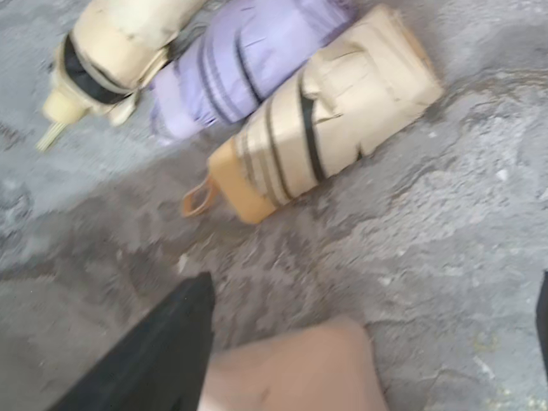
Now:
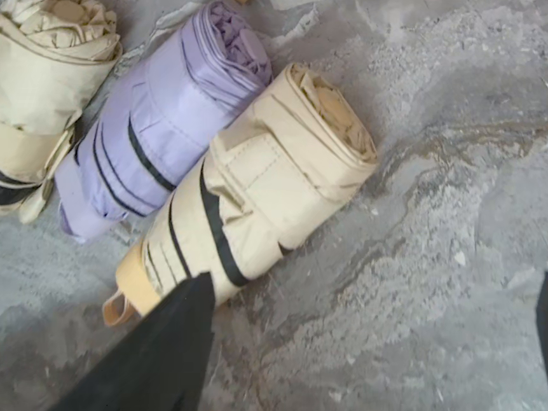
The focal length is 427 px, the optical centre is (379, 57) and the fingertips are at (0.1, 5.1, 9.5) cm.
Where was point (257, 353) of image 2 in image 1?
[318, 244]
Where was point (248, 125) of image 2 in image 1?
[345, 45]
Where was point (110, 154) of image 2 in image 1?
[216, 63]
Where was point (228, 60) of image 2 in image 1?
out of view
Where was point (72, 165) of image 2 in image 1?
[171, 75]
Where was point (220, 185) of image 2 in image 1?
[316, 91]
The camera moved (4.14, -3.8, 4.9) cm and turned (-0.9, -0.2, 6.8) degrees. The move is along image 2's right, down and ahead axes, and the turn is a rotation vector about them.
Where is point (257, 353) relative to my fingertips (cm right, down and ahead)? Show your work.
Match in image 1: (318, 244)
Lens distortion: small
With the camera's turn undone = (318, 244) rotated by (0.9, 0.2, -6.8) degrees = (342, 242)
Disparity in y = 242 - 353 = -111 px
Pixels from centre = 242 - 57 = 185 px
Depth = (focal length * move down - pixels from centre * move ahead) / disparity = (427 * (-3.8) - 185 * 4.9) / (-111) = (-1622.6 - 906.5) / (-111) = -2529.1 / (-111) = 22.8 cm
Right of the camera: about -6.5 cm
Down from the camera: about 14.8 cm
Offset = (right, down, depth) - fingertips = (-6.5, 14.8, 22.8) - (0.1, 5.1, 9.5) = (-6.6, 9.7, 13.3) cm
Would closing now pinch that exact spot? no
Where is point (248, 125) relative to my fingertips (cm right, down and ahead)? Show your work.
Match in image 1: (345, 45)
Lens distortion: small
With the camera's turn undone = (345, 45) rotated by (0.9, 0.2, -6.8) degrees = (345, 42)
Disparity in x = 345 - 248 = 97 px
Pixels from centre = 345 - 379 = -34 px
Depth = (focal length * move right - pixels from centre * move ahead) / disparity = (427 * 4.14 - (-34) * 4.9) / 97 = (1767.78 - (-166.6)) / 97 = 1934.38 / 97 = 19.9 cm
Right of the camera: about -6.1 cm
Down from the camera: about 3.0 cm
Offset = (right, down, depth) - fingertips = (-6.1, 3.0, 19.9) - (0.1, 5.1, 9.5) = (-6.2, -2.1, 10.4) cm
Would closing now pinch that exact spot? no
